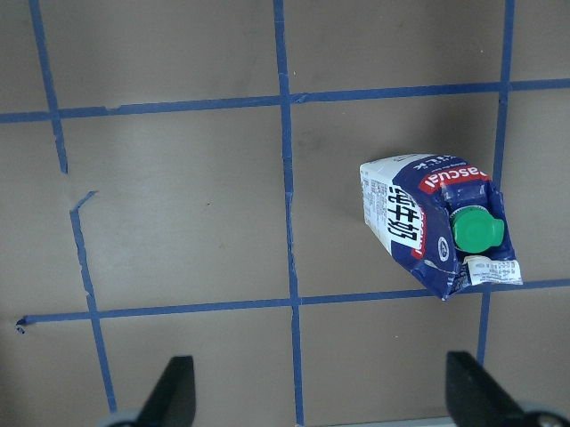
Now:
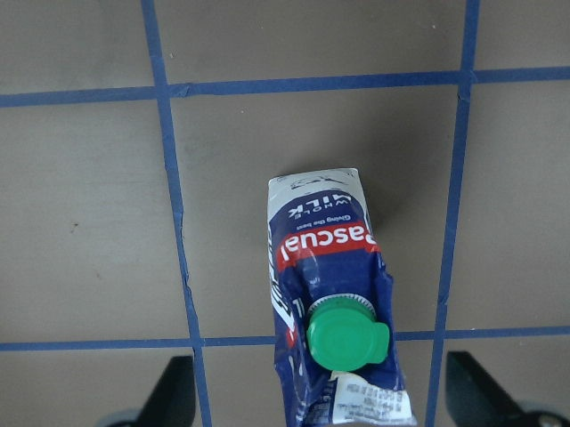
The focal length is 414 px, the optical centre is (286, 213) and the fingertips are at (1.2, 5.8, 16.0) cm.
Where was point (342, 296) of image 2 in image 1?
[471, 206]
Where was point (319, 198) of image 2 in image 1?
[434, 158]
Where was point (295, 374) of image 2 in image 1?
[437, 264]
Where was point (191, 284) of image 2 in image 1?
[294, 251]
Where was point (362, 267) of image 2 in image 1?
[481, 189]
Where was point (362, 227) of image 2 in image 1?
[475, 168]
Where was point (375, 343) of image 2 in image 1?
[495, 232]
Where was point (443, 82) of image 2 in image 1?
[488, 90]
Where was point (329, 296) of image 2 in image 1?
[463, 207]
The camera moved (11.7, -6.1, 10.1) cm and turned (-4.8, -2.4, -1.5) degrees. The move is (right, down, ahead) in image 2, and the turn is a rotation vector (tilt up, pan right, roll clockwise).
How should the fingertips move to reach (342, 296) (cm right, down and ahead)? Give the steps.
Same point in image 1: (471, 206)
Lens distortion: small
With the camera's turn undone = (471, 206) rotated by (4.8, 2.4, 1.5) degrees = (494, 176)
Disparity in x = 494 - 342 = 152 px
Pixels from centre = 494 - 286 = 208 px
Depth = (focal length * move right - pixels from centre * move ahead) / disparity = (414 * 11.7 - 208 * 10.1) / 152 = (4843.8 - 2100.8) / 152 = 2743 / 152 = 18.0 cm
Right of the camera = (x - centre x) * depth / focal length = (342 - 286) * 18.0 / 414 = 2.4 cm
Down from the camera = (y - centre y) * depth / focal length = (296 - 213) * 18.0 / 414 = 3.6 cm
From the fingertips = (right, down, depth) - fingertips = (2.4, 3.6, 18.0) - (1.2, 5.8, 16.0) = (1.2, -2.2, 2.0) cm
Is that point where the fingertips would close? no
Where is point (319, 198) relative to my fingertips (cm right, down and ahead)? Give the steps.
Same point in image 1: (434, 158)
Lens distortion: small
With the camera's turn undone = (434, 158) rotated by (4.8, 2.4, 1.5) degrees = (458, 125)
Disparity in x = 458 - 319 = 139 px
Pixels from centre = 458 - 286 = 172 px
Depth = (focal length * move right - pixels from centre * move ahead) / disparity = (414 * 11.7 - 172 * 10.1) / 139 = (4843.8 - 1737.2) / 139 = 3106.6 / 139 = 22.3 cm
Right of the camera = (x - centre x) * depth / focal length = (319 - 286) * 22.3 / 414 = 1.8 cm
Down from the camera = (y - centre y) * depth / focal length = (198 - 213) * 22.3 / 414 = -0.8 cm
From the fingertips = (right, down, depth) - fingertips = (1.8, -0.8, 22.3) - (1.2, 5.8, 16.0) = (0.6, -6.6, 6.3) cm
Is that point where the fingertips would close? no
